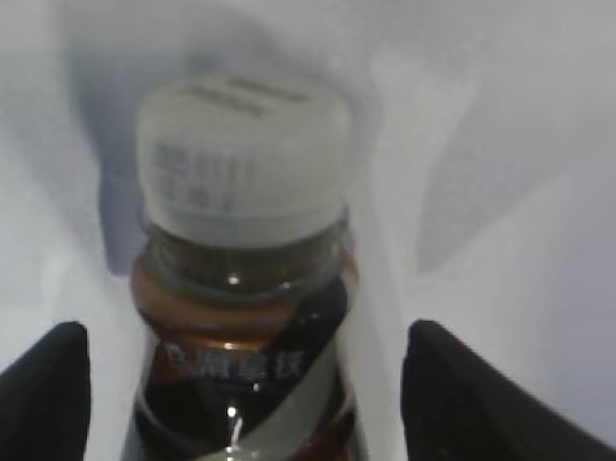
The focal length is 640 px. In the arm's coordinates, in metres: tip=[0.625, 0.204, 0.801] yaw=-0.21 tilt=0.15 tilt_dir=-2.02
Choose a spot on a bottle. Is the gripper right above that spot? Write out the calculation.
Bottle: pixel (243, 416)
Going straight down, the gripper lands at: (247, 368)
Offset right in the image: about 0.000 m
Offset up in the image: about 0.011 m (measured in the arm's xy plane; from this camera angle, the point appears below the landing spot)
Image right, in the arm's axes = (cos(yaw), sin(yaw)) = (cos(-0.21), sin(-0.21)) = (0.978, -0.208)
Image up, in the arm's axes = (-sin(yaw), cos(yaw)) = (0.208, 0.978)
Move = offset right * image right + offset up * image up = 0.000 * (0.978, -0.208) + 0.011 * (0.208, 0.978) = (0.002, 0.011) m
Target = tip + move = (0.625, 0.204) + (0.002, 0.011) = (0.627, 0.215) m
Distance to move = sqrt(0.002^2 + 0.011^2) = 0.011 m
Lined up (within 0.02 m)? 0.011 < 0.02, so yes
